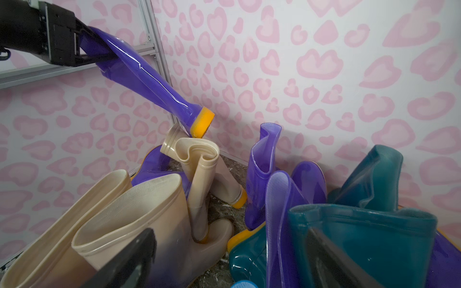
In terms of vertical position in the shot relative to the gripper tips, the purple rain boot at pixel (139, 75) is further up.
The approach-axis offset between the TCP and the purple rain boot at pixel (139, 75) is 24.6 centimetres.
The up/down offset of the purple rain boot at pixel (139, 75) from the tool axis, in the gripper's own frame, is 6.3 centimetres up.
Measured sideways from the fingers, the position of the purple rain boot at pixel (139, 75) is 16.2 centimetres to the left.
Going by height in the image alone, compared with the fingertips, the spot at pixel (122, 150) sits higher.
